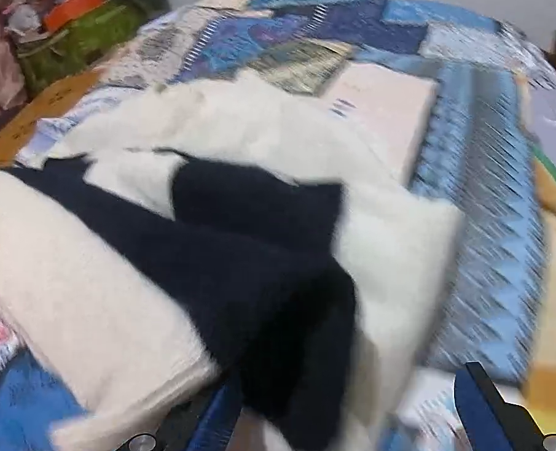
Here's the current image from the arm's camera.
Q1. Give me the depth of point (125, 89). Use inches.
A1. 25.2 in

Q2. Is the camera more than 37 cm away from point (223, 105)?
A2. no

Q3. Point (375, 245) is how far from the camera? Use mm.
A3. 168 mm

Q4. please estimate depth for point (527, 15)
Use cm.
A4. 102.3 cm

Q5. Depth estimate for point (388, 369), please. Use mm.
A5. 142 mm

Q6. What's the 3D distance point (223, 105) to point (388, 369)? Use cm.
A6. 22.2 cm

